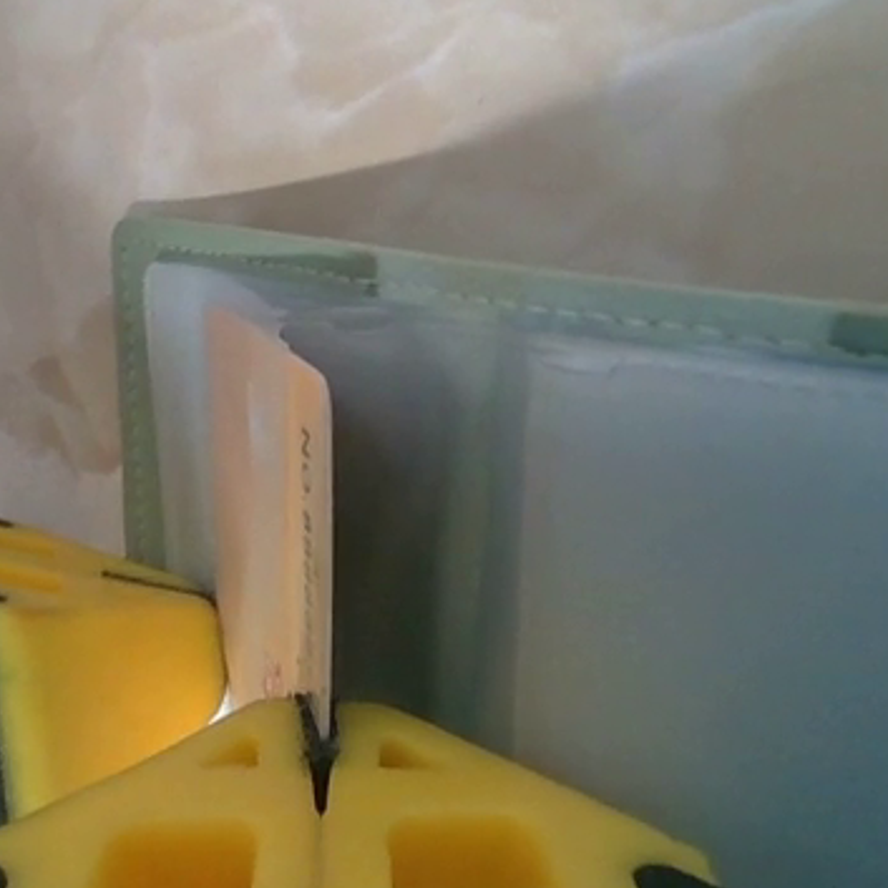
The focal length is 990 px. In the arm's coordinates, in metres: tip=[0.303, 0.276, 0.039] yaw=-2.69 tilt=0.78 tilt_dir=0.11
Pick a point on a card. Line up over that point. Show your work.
Card: at (275, 499)
Where the gripper would land: (474, 663)
Error right in the picture ≈ -0.018 m
Error up in the picture ≈ 0.019 m
Picture right, in the arm's axes = (cos(yaw), sin(yaw)) = (cos(-2.69), sin(-2.69)) = (-0.900, -0.436)
Picture up, in the arm's axes = (-sin(yaw), cos(yaw)) = (0.436, -0.900)
Move = error right × picture right + error up × picture up = -0.018 × (-0.900, -0.436) + 0.019 × (0.436, -0.900) = (0.024, -0.009) m
New position = tip + move = (0.303, 0.276) + (0.024, -0.009) = (0.327, 0.267) m
Length of the move = √(0.024² + (-0.009)²) = 0.026 m
Lined up before moving (within 0.02 m)? 0.026 ≥ 0.02, so no
